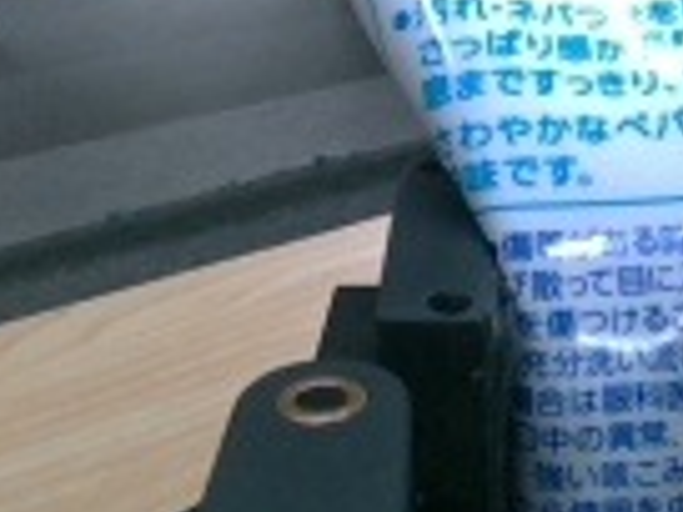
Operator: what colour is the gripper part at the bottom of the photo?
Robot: the gripper part is black.
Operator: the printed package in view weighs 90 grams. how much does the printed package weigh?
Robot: the printed package weighs 90 grams.
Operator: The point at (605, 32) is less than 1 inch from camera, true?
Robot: nope
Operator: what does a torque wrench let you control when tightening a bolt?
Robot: it lets you control how much turning force is put on the bolt.
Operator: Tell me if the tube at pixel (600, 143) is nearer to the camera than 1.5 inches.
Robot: nope
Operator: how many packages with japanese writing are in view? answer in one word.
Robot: one
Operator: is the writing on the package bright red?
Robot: no, it's blue.
